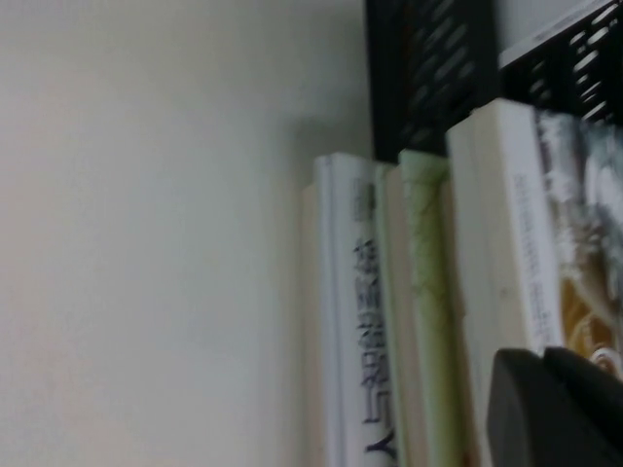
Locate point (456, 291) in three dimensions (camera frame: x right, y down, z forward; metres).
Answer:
(0.080, 0.027, 0.318)

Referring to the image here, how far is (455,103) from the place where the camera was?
1.169 feet

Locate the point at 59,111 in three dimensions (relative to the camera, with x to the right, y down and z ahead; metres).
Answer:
(-0.132, -0.069, 0.315)

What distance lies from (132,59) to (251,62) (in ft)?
0.27

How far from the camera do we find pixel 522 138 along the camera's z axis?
0.29 m

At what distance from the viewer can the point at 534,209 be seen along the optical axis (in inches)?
11.07

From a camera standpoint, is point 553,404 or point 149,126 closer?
point 553,404

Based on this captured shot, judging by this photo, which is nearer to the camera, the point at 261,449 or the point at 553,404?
the point at 553,404

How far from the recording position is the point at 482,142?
28.9 centimetres

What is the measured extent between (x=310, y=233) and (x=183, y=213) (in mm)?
78

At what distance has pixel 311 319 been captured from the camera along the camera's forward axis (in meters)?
0.35

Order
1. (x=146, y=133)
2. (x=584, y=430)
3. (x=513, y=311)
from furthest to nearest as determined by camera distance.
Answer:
(x=146, y=133)
(x=513, y=311)
(x=584, y=430)

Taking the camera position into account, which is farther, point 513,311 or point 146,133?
point 146,133

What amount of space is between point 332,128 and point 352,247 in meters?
0.12

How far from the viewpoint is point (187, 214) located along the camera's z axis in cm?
34.4

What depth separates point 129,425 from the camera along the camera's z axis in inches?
11.70

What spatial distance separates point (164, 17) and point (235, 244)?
0.486ft

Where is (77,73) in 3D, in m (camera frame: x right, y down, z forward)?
(-0.126, -0.092, 0.325)

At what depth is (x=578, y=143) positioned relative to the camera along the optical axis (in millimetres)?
313

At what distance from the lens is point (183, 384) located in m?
0.32

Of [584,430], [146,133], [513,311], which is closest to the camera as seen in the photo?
[584,430]

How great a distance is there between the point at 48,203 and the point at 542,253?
244 millimetres

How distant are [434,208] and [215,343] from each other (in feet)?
0.47
